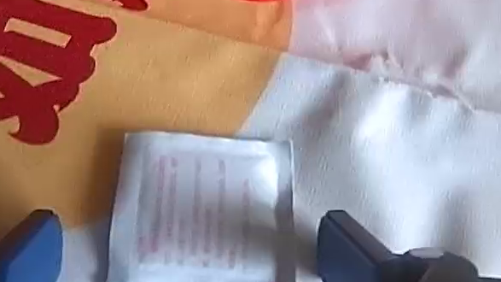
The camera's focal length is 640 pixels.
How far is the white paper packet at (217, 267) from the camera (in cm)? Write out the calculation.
Actual span ≈ 4.7 cm
Endpoints: (107, 267), (294, 267)
Span in the image = 294 - 107 = 187 px
Depth = focal length · actual span / span in the image = 640 · 4.7 / 187 = 16.1 cm
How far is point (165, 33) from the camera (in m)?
0.211
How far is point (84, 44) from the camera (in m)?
0.210
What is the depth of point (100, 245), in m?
0.161
